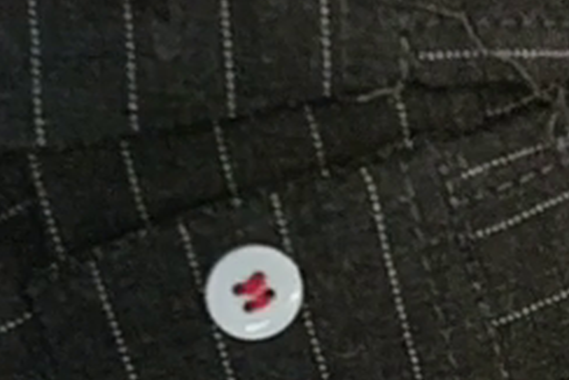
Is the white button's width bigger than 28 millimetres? No.
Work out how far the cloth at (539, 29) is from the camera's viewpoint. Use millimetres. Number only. 89
